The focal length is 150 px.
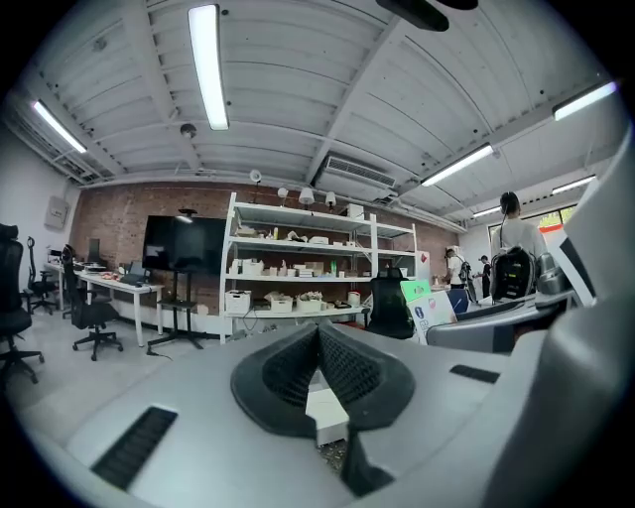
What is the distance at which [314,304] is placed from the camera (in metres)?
1.696

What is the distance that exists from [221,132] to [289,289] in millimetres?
2481

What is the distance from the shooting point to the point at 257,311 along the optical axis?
5.032 ft

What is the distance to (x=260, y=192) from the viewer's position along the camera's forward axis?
2329 mm

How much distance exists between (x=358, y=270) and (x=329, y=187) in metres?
1.563

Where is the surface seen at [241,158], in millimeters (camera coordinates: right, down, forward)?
(-1227, -1567, 2090)

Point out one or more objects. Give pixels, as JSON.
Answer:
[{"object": "package", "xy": [423, 298]}, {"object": "person", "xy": [518, 233]}]

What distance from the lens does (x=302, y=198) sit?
1936 mm

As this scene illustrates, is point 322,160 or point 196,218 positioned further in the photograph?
point 322,160

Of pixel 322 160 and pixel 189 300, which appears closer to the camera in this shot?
pixel 189 300

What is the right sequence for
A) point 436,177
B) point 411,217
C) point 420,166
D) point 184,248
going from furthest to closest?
point 411,217
point 420,166
point 436,177
point 184,248

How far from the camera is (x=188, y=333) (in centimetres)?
147.8

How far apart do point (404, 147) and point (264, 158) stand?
2175 mm

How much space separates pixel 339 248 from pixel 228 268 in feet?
5.125

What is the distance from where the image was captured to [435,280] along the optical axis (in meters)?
3.352

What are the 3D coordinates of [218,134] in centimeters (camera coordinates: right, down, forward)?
(-135.1, -165.3, 154.3)

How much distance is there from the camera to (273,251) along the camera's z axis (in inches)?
88.14

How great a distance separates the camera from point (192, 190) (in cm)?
198.2
